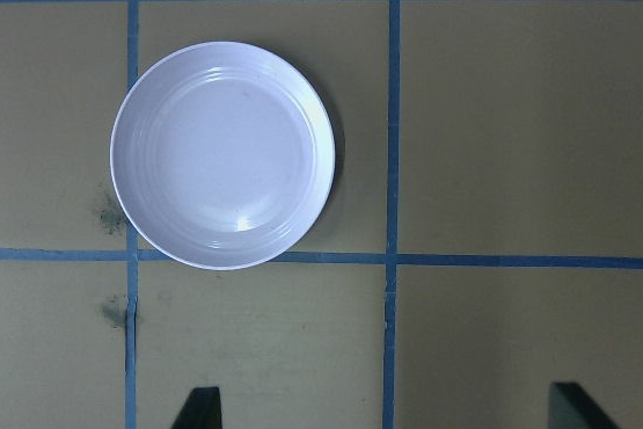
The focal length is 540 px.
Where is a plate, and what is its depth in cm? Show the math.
Position in the image: (221, 145)
Opposite edges: (222, 42), (222, 269)
Apparent span = 269 - 42 = 227 px
Real span ≈ 19.6 cm
Depth = focal length · real span / apparent span = 540 · 19.6 / 227 = 46.6 cm
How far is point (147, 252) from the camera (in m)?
0.492
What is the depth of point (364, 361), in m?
0.484
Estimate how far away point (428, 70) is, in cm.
47.7
